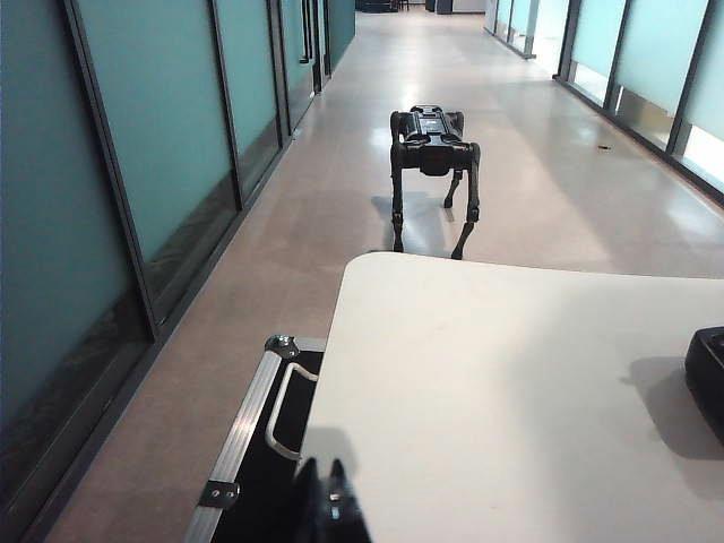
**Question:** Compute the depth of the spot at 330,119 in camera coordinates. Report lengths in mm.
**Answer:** 3862

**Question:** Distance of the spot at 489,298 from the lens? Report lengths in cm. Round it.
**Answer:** 52

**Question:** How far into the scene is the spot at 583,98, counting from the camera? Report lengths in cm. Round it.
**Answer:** 431

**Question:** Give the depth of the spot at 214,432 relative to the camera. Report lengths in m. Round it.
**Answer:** 1.27

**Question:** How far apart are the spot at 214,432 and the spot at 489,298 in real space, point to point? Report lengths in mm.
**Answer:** 980

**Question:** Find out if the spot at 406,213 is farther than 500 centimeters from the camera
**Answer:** No

